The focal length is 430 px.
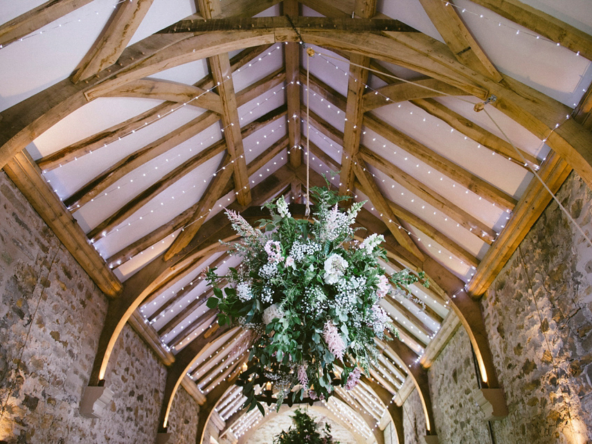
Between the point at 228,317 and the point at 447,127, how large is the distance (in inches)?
111

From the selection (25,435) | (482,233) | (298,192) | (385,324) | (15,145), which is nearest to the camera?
(385,324)

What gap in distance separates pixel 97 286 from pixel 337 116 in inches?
131

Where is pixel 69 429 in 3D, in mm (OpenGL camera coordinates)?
(-2183, -2004, -4211)

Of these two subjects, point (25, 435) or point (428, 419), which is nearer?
point (25, 435)

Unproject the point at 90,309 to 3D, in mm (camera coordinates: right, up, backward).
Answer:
(-2188, -928, -4645)

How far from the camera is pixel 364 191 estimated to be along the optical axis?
5695 mm

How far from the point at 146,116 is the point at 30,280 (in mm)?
1715

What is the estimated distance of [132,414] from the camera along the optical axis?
5695 mm

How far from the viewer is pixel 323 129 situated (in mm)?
5345

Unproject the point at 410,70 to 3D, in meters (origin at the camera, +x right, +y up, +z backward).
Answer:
(1.03, 1.36, -3.89)

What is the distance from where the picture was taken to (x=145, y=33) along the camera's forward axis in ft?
10.5

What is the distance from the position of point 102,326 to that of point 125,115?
2.45 meters

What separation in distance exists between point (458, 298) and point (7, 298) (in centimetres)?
443

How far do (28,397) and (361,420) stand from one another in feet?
33.3

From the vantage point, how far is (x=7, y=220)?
3.34 m

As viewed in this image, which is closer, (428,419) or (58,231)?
(58,231)

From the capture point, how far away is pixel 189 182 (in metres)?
5.14

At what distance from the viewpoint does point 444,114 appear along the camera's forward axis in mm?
3813

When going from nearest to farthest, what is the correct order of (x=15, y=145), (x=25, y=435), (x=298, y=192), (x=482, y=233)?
1. (x=15, y=145)
2. (x=25, y=435)
3. (x=482, y=233)
4. (x=298, y=192)

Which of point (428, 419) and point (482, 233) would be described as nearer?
point (482, 233)

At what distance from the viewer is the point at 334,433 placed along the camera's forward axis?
43.5 feet

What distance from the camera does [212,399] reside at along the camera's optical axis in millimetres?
8883
